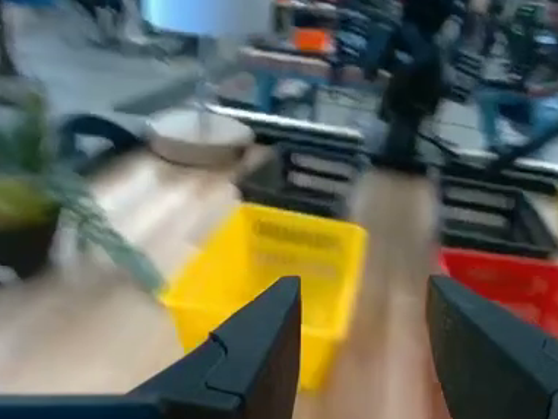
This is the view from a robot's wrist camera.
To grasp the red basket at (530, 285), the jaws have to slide right.
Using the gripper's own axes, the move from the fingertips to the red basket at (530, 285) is 0.152 m right, 0.126 m down and 0.242 m forward.
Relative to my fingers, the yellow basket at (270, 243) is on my left.
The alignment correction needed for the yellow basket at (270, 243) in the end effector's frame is 0.062 m left and 0.110 m down.
